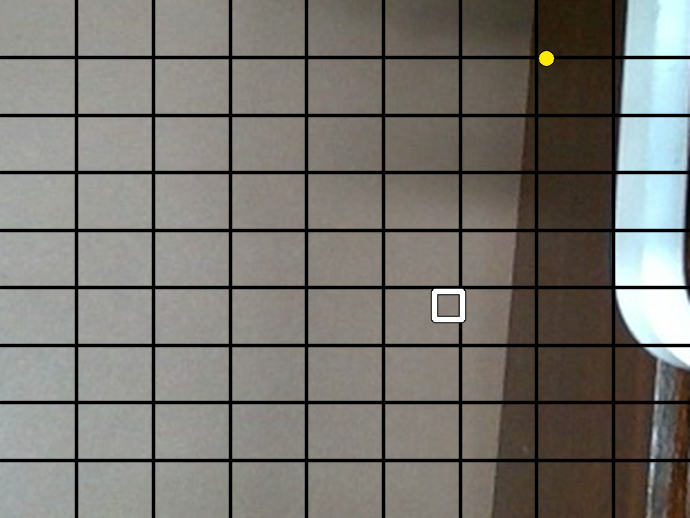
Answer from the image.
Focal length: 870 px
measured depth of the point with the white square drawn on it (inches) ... 11.4
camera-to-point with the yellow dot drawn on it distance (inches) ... 10.8
